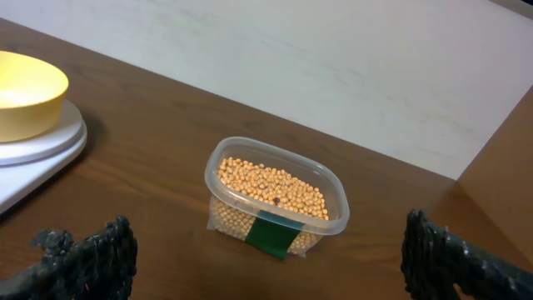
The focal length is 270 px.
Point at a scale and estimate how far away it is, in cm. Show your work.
Pixel: (34, 157)
Edges: (23, 140), (50, 177)
Apparent size = √((50 - 23)² + (177 - 140)²) = 46 px
Actual size ≈ 4.2 cm
Depth = focal length · actual size / apparent size = 270 · 4.2 / 46 = 24.7 cm
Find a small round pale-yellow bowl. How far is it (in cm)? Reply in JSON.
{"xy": [34, 82], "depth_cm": 29.8}
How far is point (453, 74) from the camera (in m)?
0.58
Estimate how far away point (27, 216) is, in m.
0.24
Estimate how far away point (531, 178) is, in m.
0.55
